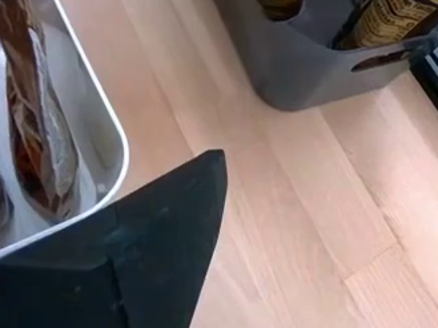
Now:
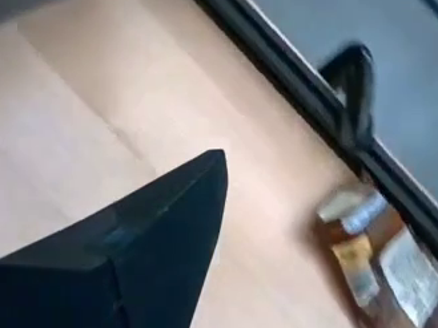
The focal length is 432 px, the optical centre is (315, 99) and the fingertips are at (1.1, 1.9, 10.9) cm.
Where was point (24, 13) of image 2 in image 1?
[328, 103]
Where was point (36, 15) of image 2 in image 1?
[332, 104]
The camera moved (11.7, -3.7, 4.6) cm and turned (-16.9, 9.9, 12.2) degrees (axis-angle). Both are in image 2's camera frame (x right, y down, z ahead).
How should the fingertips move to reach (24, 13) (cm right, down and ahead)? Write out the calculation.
Same point in image 1: (328, 103)
Lens distortion: small
Corrected for the turn = (328, 103) rotated by (16.9, -9.9, -12.2) degrees = (238, -23)
Shift in x = 238 - 24 = 214 px
Pixels from centre = 238 - 315 = -77 px
Depth = (focal length · move right - pixels from centre · move ahead) / shift = (432 · 11.7 - (-77) · 4.6) / 214 = (5054.4 - (-354.2)) / 214 = 5408.6 / 214 = 25.3 cm
Right of the camera ≈ -17.3 cm
Down from the camera ≈ -5.1 cm
From the fingertips = (right, down, depth) - fingertips = (-17.3, -5.1, 25.3) - (1.1, 1.9, 10.9) = (-18.4, -7.0, 14.4) cm
Between the fingers? no
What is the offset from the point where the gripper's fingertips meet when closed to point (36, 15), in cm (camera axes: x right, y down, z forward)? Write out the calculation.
Same point in image 1: (332, 104)
Lens distortion: small
Corrected for the turn = (332, 104) rotated by (16.9, -9.9, -12.2) degrees = (243, -22)
Shift in x = 243 - 36 = 207 px
Pixels from centre = 243 - 315 = -72 px
Depth = (focal length · move right - pixels from centre · move ahead) / shift = (432 · 11.7 - (-72) · 4.6) / 207 = (5054.4 - (-331.2)) / 207 = 5385.6 / 207 = 26.0 cm
Right of the camera ≈ -17.0 cm
Down from the camera ≈ -5.1 cm
From the fingertips = (right, down, depth) - fingertips = (-17.0, -5.1, 26.0) - (1.1, 1.9, 10.9) = (-18.1, -7.0, 15.1) cm
Between the fingers? no
